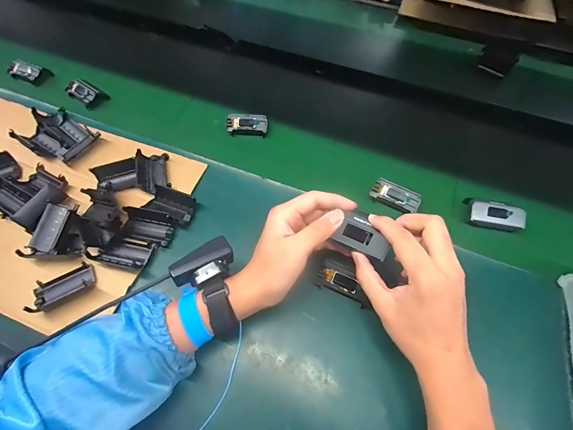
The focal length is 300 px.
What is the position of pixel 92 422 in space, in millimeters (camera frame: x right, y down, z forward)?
(-178, 190, 273)

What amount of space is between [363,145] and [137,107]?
51.8cm

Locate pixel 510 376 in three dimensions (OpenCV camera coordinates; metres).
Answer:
(0.274, 0.198, 0.365)

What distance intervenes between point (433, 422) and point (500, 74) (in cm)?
67.5

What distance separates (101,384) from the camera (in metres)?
0.273

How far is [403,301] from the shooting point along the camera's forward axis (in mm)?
280

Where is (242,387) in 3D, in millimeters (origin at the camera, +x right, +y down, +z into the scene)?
(-50, 196, 339)

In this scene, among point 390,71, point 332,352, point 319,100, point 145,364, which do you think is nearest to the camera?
point 145,364

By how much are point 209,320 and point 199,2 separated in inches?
35.99

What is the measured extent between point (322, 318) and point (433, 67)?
669 mm

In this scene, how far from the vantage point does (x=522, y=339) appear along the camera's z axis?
0.376 metres

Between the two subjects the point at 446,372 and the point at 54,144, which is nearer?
the point at 446,372

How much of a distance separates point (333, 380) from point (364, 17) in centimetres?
87.5

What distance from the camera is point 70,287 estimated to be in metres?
0.386

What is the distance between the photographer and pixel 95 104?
572 mm

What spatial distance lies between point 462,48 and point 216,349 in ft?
2.541

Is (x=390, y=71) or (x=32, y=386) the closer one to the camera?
(x=32, y=386)

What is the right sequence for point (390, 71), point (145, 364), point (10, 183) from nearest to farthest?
1. point (145, 364)
2. point (10, 183)
3. point (390, 71)

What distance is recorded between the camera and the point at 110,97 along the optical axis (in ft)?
1.944

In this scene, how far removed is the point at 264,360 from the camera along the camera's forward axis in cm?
35.2

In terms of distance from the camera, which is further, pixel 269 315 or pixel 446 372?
pixel 269 315

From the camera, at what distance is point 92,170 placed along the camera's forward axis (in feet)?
1.511

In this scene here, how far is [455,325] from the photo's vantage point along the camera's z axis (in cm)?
26.8
